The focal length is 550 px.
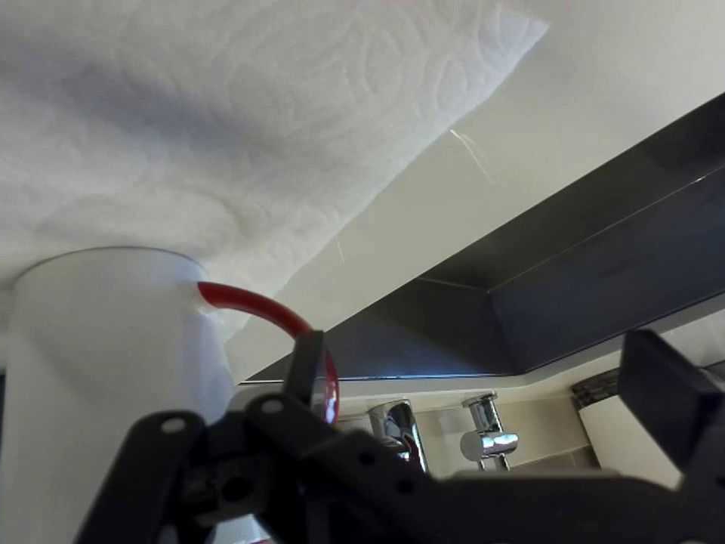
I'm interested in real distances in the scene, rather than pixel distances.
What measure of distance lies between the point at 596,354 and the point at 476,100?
67.9 cm

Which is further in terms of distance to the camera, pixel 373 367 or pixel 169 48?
pixel 373 367

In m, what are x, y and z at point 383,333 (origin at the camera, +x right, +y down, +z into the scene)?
(0.024, 0.073, 0.651)

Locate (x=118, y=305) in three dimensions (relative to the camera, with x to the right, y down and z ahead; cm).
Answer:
(-8.2, 1.1, 18.7)

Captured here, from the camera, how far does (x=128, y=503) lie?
8.7 centimetres

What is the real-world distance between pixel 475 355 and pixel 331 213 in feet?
1.913

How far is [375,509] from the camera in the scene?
80 millimetres

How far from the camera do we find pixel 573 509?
0.284ft

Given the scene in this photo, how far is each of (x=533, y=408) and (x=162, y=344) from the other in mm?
850

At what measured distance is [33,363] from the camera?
17.6 cm

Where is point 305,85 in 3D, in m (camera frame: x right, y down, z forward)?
(-0.015, -0.050, 0.149)

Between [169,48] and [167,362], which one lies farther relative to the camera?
[167,362]

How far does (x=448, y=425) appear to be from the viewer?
2.517 ft

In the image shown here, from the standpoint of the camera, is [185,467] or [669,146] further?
[669,146]

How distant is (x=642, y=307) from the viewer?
2.359 feet

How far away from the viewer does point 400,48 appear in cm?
14.3

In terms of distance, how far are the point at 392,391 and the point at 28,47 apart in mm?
533

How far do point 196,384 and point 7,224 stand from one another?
0.076 m

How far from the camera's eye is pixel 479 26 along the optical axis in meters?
0.145

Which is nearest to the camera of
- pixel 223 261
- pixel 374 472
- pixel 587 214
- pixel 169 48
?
pixel 374 472

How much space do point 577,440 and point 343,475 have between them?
980 millimetres

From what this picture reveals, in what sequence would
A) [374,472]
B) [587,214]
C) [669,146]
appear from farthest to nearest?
1. [587,214]
2. [669,146]
3. [374,472]

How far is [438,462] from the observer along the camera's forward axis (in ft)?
2.366
